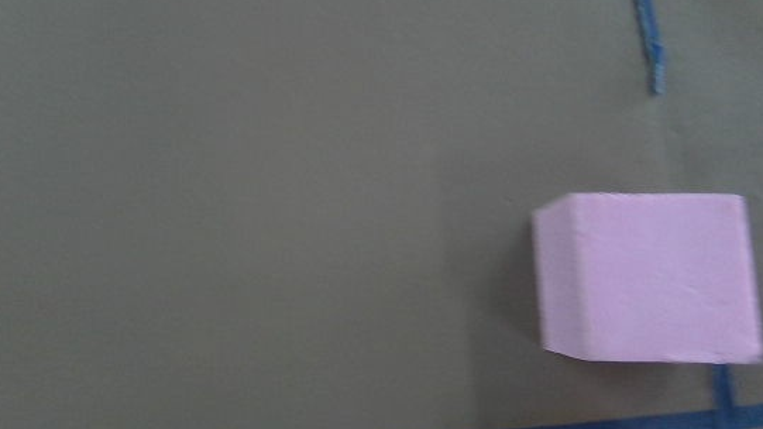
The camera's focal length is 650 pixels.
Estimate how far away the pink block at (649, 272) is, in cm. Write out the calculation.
Real span ≈ 6.3 cm
Edges: (649, 194), (649, 361)
Span in the image = 361 − 194 = 167 px
Distance = focal length × real span / span in the image = 650 × 6.3 / 167 = 24.5 cm
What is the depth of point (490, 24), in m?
0.323
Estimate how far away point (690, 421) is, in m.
0.291
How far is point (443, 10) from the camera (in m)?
0.324
